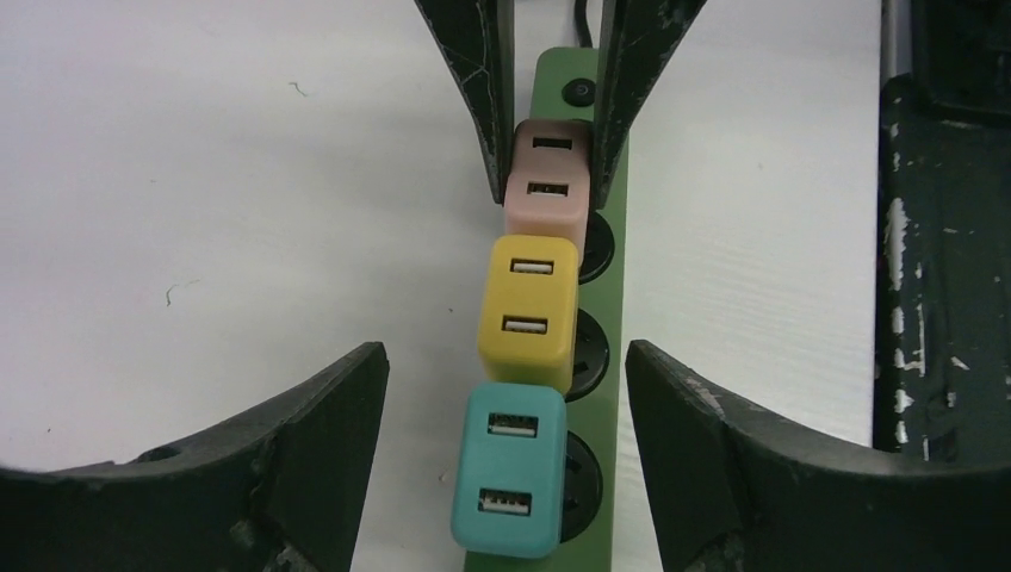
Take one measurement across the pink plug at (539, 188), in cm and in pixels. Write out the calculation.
Real size ≈ 2.5 cm
Edge pixels: (507, 184), (589, 195)
Size in pixels = √((589 − 507)² + (195 − 184)²) = 83 px
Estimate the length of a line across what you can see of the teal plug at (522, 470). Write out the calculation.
Real size ≈ 2.6 cm
Edge pixels: (458, 466), (564, 474)
Size in pixels = √((564 − 458)² + (474 − 466)²) = 106 px
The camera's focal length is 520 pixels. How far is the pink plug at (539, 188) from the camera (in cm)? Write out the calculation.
Depth = focal length × real size ÷ size in pixels = 520 × 2.5 ÷ 83 = 15.7 cm
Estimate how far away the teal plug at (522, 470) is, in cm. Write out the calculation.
Depth = focal length × real size ÷ size in pixels = 520 × 2.6 ÷ 106 = 12.8 cm
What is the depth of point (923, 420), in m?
0.191
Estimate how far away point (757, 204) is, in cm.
23.8
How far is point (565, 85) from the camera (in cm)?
24.0
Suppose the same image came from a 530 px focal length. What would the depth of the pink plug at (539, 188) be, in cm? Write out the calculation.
Depth = focal length × real size ÷ size in pixels = 530 × 2.5 ÷ 83 = 16.0 cm
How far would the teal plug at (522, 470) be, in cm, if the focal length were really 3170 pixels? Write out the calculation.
Depth = focal length × real size ÷ size in pixels = 3170 × 2.6 ÷ 106 = 77.8 cm
